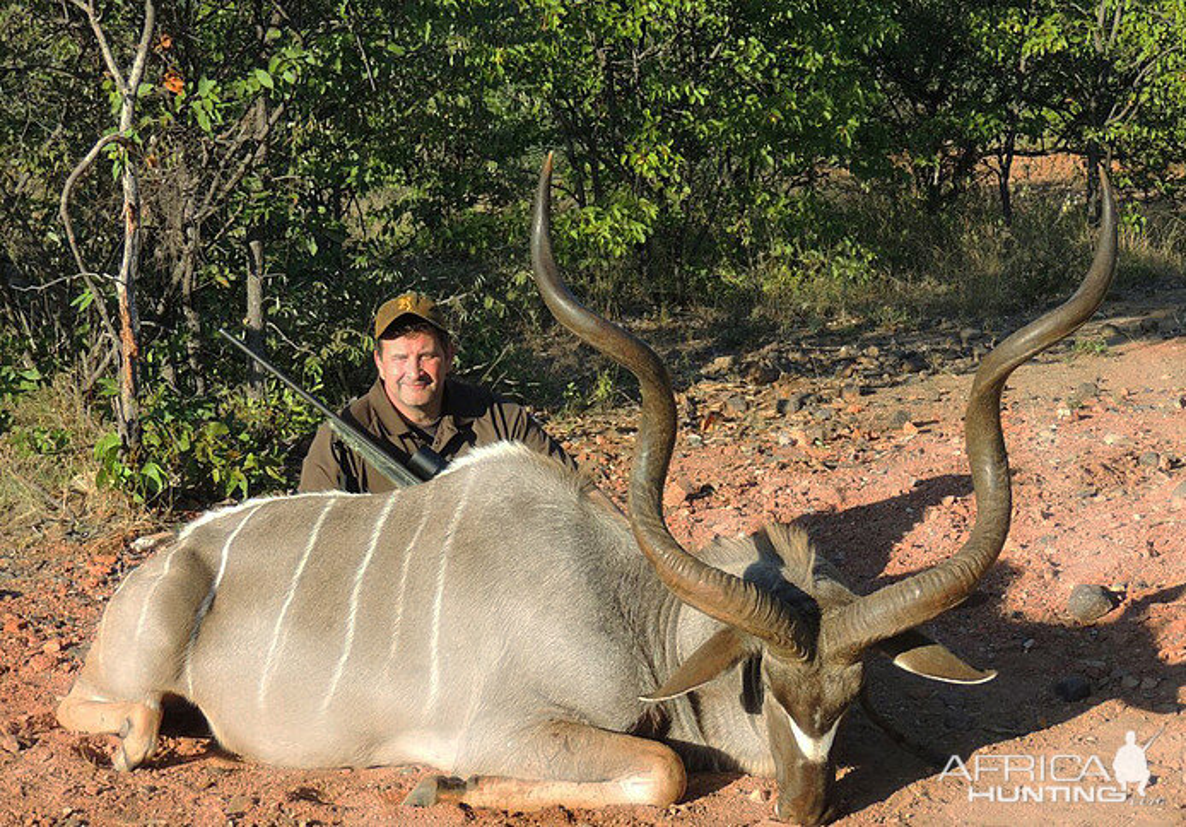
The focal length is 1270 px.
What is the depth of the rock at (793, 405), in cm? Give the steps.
Opposite edges: (775, 409), (810, 397)
True size ≈ 22.8 cm
Size in pixels = √((810 − 775)² + (409 − 397)²) = 37 px
Depth = focal length × true size ÷ size in pixels = 1270 × 22.8 ÷ 37 = 782.6 cm
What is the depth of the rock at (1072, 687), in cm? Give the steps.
Opposite edges: (1053, 689), (1092, 689)
True size ≈ 12.9 cm
Size in pixels = 1092 − 1053 = 39 px
Depth = focal length × true size ÷ size in pixels = 1270 × 12.9 ÷ 39 = 420.1 cm
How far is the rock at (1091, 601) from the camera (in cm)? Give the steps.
Opposite edges: (1067, 604), (1116, 604)
True size ≈ 18.5 cm
Size in pixels = 1116 − 1067 = 49 px
Depth = focal length × true size ÷ size in pixels = 1270 × 18.5 ÷ 49 = 479.5 cm
